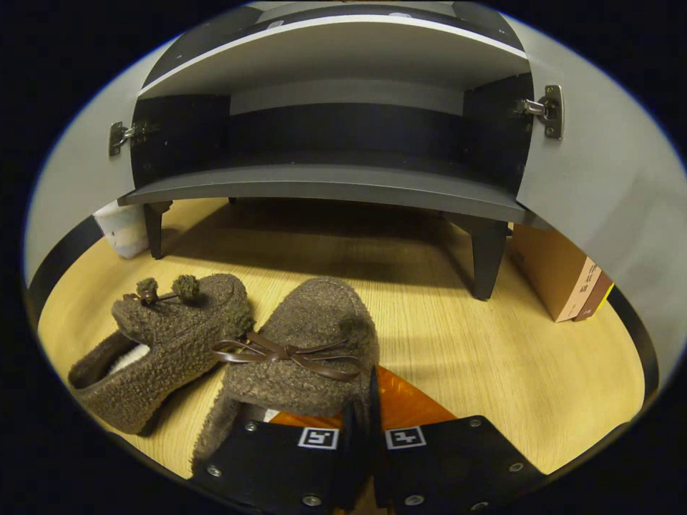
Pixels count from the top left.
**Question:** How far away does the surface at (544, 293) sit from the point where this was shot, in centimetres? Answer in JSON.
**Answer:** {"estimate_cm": 20.3}

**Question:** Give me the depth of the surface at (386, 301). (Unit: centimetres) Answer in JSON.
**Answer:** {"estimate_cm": 22.4}

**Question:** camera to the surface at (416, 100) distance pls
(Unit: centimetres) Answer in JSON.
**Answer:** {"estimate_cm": 30.1}

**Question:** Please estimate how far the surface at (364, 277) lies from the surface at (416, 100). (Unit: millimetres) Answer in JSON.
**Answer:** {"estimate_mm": 364}

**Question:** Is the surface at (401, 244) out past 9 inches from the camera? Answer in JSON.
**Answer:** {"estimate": true}

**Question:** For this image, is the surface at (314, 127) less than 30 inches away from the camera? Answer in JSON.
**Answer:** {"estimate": true}

